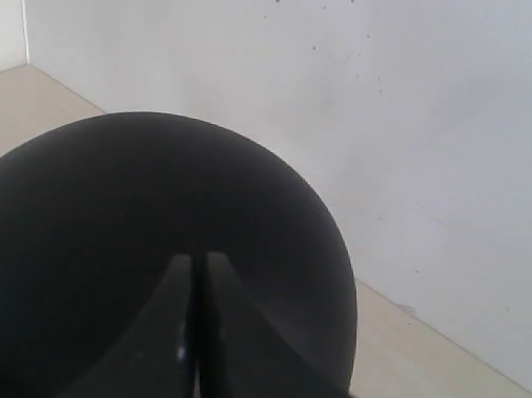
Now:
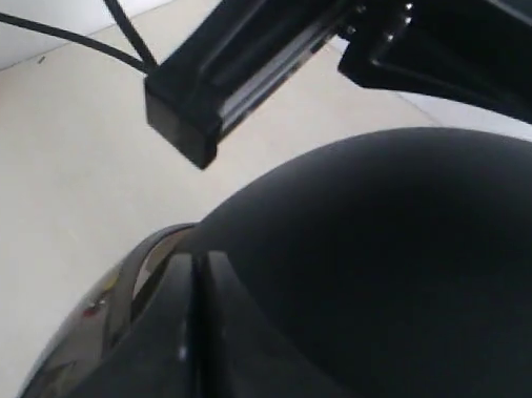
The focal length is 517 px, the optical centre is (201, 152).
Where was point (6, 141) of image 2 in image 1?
out of view
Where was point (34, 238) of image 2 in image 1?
out of view
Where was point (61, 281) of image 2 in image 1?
out of view
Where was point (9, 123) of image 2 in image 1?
out of view
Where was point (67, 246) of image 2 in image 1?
out of view
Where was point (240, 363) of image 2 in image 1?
on the gripper
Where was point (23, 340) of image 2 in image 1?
out of view
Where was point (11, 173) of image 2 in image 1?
out of view
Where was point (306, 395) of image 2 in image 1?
on the gripper
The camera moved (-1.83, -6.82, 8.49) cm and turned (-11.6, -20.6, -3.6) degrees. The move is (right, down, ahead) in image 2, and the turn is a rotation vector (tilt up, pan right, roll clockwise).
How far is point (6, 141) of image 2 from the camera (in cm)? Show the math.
Match in image 1: out of view, so can't triangulate
Depth by eye ~ 73.9 cm
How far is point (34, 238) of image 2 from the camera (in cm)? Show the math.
Match in image 1: out of view, so can't triangulate
Depth by eye ~ 62.1 cm
